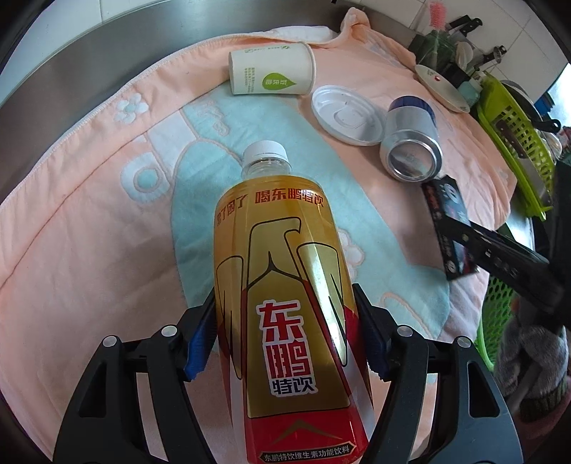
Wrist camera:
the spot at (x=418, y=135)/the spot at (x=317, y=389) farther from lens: the spot at (x=418, y=135)
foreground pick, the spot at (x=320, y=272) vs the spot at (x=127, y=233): the spot at (x=320, y=272)
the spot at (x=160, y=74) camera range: 6.6 in
